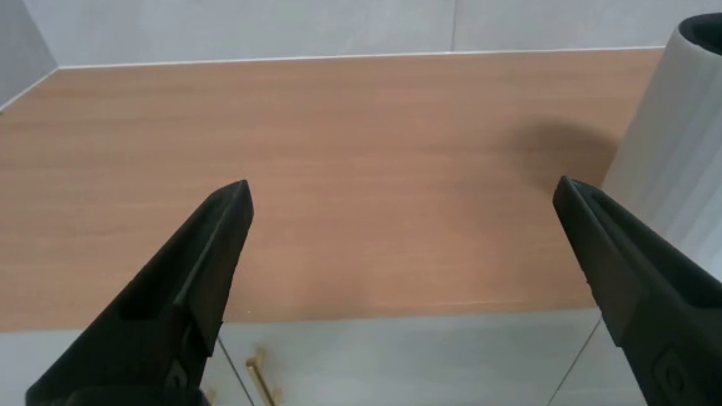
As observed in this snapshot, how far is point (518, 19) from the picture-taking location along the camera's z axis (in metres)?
0.798

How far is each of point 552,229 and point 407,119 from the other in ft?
0.959

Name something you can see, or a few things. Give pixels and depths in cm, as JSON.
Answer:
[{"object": "holder", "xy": [711, 139], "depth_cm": 29.6}]

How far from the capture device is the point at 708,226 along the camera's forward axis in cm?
32.6

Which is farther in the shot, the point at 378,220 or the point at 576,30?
the point at 576,30

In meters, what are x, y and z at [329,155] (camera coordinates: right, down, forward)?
(-0.041, -0.064, 0.549)

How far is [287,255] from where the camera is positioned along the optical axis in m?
0.406

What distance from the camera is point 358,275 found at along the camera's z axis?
1.252 ft

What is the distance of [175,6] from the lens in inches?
30.56

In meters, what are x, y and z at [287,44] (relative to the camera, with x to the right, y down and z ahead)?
(-0.147, -0.318, 0.826)

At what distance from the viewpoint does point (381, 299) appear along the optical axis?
0.360 metres

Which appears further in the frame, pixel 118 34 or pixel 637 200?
pixel 118 34

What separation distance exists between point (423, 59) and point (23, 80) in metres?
0.754

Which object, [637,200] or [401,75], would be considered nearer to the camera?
[637,200]

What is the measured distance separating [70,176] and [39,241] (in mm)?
125

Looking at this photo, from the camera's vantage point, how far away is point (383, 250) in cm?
40.7

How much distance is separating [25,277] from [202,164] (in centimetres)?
22.2

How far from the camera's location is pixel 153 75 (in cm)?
80.2
